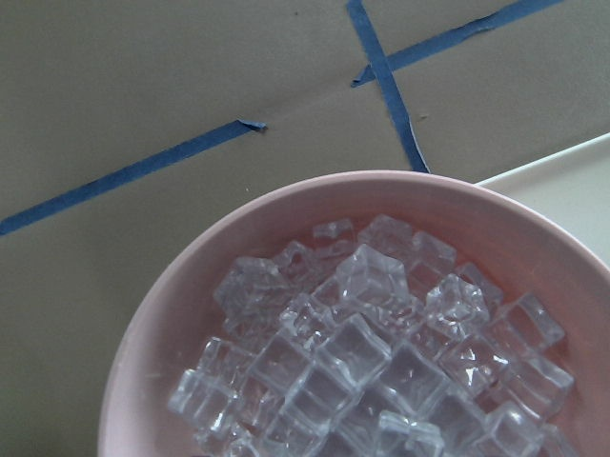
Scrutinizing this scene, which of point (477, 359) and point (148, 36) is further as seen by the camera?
point (148, 36)

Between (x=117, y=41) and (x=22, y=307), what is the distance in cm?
18.1

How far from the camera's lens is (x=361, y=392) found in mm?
189

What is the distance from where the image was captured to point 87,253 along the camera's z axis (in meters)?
0.276

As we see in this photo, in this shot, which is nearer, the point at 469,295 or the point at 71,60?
the point at 469,295

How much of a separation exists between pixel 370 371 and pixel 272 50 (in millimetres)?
194

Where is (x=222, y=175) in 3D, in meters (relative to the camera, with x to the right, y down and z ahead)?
(-0.051, -0.031, 0.268)

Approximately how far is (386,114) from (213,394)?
0.177 metres

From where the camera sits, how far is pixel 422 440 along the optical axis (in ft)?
0.594

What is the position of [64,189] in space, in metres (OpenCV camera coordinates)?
(-0.154, -0.024, 0.280)

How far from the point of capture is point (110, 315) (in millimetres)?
271

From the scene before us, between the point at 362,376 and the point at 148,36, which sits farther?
the point at 148,36

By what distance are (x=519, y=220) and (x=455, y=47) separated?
145mm

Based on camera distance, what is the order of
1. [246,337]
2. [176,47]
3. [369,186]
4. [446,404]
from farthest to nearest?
[176,47]
[246,337]
[446,404]
[369,186]

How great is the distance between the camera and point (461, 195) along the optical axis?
156 millimetres

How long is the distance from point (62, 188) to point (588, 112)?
0.316 m

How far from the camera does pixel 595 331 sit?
0.555ft

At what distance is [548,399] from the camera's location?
0.187 metres

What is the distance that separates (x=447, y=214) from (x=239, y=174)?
135 mm

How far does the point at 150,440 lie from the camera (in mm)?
187

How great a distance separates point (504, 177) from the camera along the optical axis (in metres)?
0.242

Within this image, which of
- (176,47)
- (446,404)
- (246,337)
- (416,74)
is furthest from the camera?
(176,47)

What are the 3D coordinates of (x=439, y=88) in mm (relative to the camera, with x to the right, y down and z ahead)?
(77, -80, 255)
